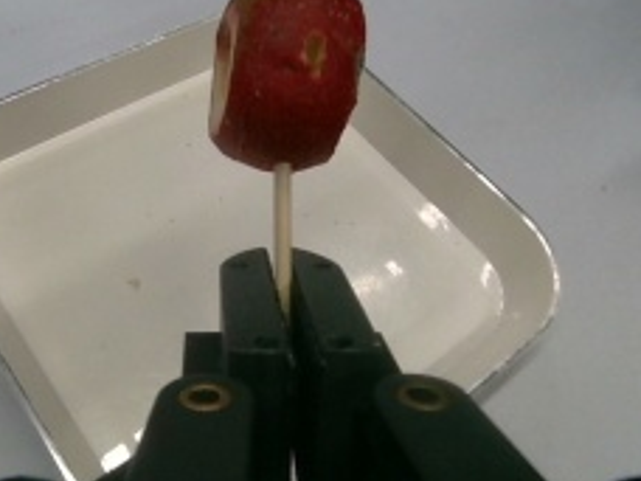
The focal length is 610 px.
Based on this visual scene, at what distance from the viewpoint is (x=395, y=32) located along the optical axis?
266 mm

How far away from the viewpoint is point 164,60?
20.9 cm

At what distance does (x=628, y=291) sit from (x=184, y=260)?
0.145 meters

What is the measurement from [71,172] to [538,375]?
0.510 ft

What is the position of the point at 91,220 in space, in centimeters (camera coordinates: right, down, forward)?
(-7.0, -0.6, 17.9)

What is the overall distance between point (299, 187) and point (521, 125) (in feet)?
0.321

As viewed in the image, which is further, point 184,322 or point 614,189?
point 614,189

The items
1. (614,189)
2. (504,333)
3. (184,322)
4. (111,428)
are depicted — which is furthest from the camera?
(614,189)

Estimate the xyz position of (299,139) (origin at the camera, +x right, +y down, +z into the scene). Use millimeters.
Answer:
(-3, -13, 80)

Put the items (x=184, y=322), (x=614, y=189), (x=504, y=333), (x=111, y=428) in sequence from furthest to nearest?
(x=614, y=189) > (x=504, y=333) > (x=184, y=322) > (x=111, y=428)

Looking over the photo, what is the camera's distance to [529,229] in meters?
0.197

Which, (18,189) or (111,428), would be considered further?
(18,189)

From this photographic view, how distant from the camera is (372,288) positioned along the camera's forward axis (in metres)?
0.191

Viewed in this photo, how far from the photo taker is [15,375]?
14.2 centimetres

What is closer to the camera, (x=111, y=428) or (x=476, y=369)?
(x=111, y=428)

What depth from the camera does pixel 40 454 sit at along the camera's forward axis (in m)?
0.142

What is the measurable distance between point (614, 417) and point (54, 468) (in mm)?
157

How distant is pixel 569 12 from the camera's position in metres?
0.300

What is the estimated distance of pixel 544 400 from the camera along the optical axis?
0.188m

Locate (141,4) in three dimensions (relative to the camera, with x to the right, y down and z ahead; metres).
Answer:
(-0.072, -0.095, 0.240)

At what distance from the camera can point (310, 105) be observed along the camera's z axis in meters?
0.077

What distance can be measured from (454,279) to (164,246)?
0.091 metres
